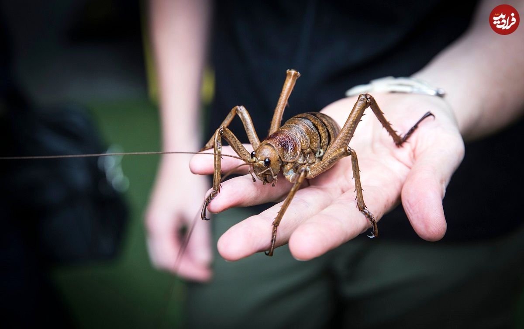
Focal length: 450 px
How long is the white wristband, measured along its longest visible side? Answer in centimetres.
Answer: 6.3cm
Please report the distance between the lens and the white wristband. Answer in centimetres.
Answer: 29.7cm
